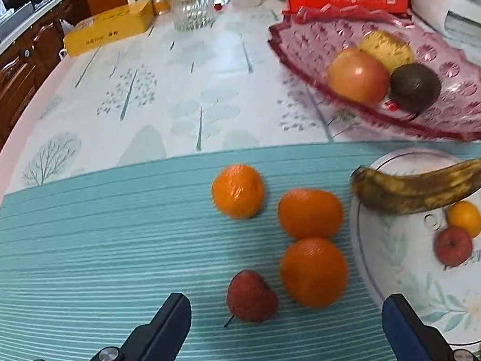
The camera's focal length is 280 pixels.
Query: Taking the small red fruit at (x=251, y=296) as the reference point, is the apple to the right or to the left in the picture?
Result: right
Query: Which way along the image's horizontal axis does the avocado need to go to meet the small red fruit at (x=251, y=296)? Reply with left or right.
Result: left
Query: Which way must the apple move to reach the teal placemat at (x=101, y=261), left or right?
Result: left
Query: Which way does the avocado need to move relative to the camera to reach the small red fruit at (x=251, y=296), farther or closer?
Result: closer
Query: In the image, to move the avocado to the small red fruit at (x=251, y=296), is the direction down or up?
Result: down
